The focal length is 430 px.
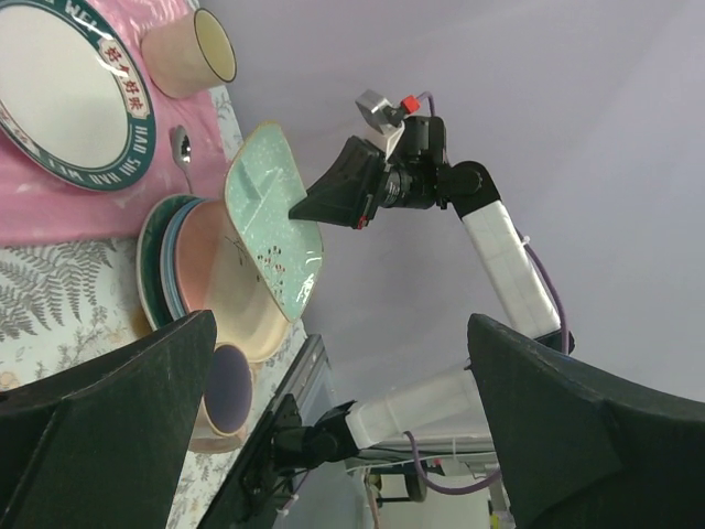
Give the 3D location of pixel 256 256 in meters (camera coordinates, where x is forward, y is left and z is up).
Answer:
(0.456, 0.092, 0.013)

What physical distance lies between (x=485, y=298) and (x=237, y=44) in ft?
2.099

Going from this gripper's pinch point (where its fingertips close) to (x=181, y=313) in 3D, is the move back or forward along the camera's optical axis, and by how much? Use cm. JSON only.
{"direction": "forward", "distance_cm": 29.6}

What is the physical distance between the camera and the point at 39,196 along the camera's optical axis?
36.7 centimetres

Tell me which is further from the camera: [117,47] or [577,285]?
[577,285]

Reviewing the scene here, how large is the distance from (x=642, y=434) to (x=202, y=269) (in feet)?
1.536

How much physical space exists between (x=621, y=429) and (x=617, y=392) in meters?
0.014

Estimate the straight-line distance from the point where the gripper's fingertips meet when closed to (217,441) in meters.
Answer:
0.313

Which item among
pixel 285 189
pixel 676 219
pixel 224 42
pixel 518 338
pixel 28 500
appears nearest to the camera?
pixel 28 500

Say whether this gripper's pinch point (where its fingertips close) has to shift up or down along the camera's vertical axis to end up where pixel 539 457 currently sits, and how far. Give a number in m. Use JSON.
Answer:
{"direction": "down", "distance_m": 0.024}

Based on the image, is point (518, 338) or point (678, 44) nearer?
point (518, 338)

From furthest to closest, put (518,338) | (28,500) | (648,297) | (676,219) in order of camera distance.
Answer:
(648,297) → (676,219) → (518,338) → (28,500)

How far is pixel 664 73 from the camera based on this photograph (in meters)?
0.618

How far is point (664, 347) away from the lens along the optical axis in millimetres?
752

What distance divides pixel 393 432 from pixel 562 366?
0.536 meters

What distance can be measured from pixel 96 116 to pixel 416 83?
48.4cm

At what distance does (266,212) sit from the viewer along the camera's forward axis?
1.575ft

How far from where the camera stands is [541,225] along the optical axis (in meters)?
0.734

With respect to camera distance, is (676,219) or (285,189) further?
(676,219)

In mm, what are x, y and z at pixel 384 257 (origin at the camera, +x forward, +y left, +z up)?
(833, -79, 21)

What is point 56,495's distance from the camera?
7.0 cm

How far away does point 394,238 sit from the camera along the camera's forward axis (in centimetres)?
81.5

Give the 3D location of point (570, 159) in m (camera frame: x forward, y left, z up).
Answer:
(0.689, -0.364, 0.176)

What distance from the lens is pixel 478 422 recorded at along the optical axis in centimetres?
88.7

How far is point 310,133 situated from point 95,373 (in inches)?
28.87

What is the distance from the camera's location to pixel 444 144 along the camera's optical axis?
57.0 cm

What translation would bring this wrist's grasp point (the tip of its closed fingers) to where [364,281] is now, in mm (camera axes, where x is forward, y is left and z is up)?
(712, -41, -8)
